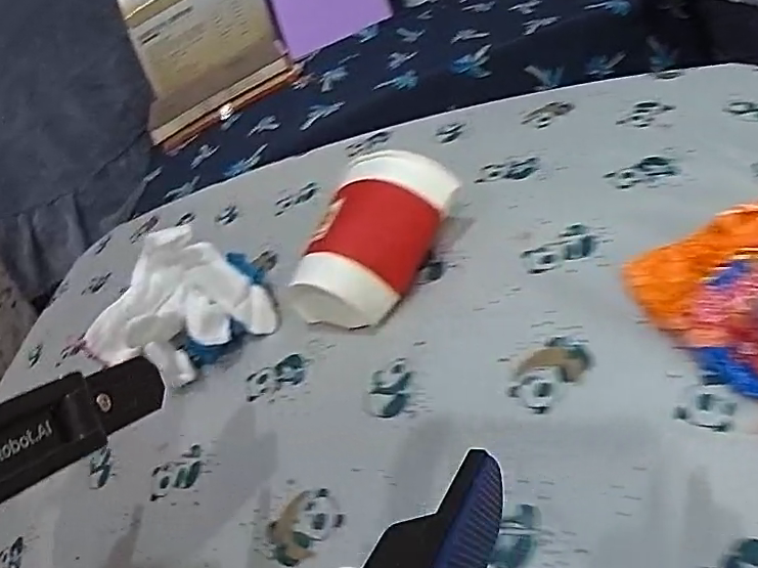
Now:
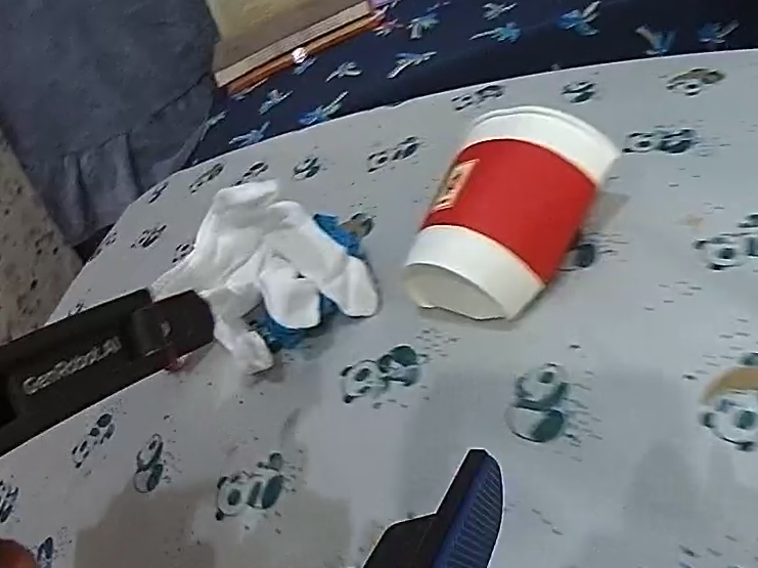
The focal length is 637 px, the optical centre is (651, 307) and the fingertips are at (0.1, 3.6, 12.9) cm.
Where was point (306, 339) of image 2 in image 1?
[221, 355]
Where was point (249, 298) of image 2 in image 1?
[173, 322]
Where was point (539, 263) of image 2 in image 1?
[395, 279]
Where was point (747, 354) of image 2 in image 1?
[550, 338]
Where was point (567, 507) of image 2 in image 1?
[403, 466]
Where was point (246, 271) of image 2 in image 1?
[172, 303]
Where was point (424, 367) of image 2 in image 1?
[308, 369]
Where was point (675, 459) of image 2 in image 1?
[487, 424]
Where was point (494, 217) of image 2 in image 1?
[357, 244]
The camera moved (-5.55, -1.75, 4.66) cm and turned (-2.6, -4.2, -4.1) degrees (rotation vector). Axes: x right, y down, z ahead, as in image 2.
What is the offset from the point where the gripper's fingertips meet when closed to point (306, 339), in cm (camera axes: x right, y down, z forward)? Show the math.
In image 1: (221, 355)
Lens distortion: large, but it has little effect on this depth
Corrected for the turn = (221, 355) rotated by (2.6, 4.2, 4.1) degrees = (285, 297)
Parallax in y = 297 − 339 = -42 px
Pixels from centre = 297 − 307 = -10 px
Depth = (focal length × move down − pixels from centre × move ahead) ÷ parallax = (637 × (-1.75) − (-10) × 4.66) ÷ (-42) = (-1114.75 − (-46.6)) ÷ (-42) = -1068.15 ÷ (-42) = 25.4 cm
Right of the camera ≈ -15.4 cm
Down from the camera ≈ 1.4 cm
Offset = (right, down, depth) − fingertips = (-15.4, 1.4, 25.4) − (0.1, 3.6, 12.9) = (-15.5, -2.2, 12.5) cm
Would the fingertips close on that exact spot? no
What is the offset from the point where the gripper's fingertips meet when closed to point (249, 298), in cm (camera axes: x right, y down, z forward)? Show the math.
In image 1: (173, 322)
Lens distortion: too large to triangulate
Estimated depth ≈ 23.9 cm
Right of the camera ≈ -17.7 cm
Down from the camera ≈ -0.4 cm
Offset = (right, down, depth) − fingertips = (-17.7, -0.4, 23.9) − (0.1, 3.6, 12.9) = (-17.8, -4.0, 11.0) cm
Would the fingertips close on that exact spot? no
